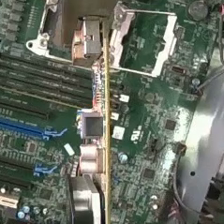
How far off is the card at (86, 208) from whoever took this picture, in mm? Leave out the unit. 134
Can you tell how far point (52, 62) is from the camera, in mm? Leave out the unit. 392
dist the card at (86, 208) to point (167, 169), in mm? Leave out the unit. 295
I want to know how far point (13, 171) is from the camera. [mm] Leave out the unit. 396
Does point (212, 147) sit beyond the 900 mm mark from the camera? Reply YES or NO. NO
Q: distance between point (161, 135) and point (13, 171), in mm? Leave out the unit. 168
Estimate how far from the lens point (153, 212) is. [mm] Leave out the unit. 421
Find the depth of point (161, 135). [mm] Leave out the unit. 415
